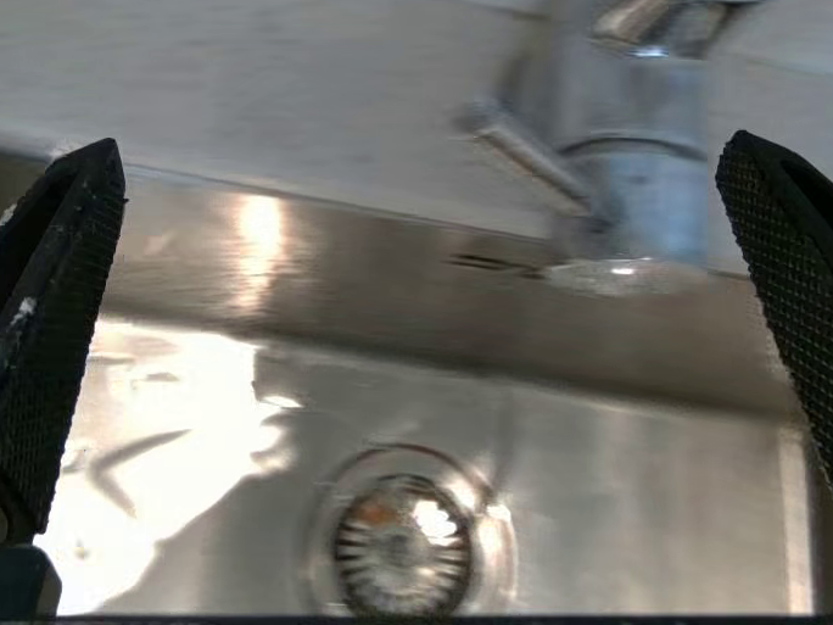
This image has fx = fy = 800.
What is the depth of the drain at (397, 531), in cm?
48.5
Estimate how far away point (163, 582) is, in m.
0.443
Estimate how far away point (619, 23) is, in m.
0.249
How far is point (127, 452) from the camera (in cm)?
46.4
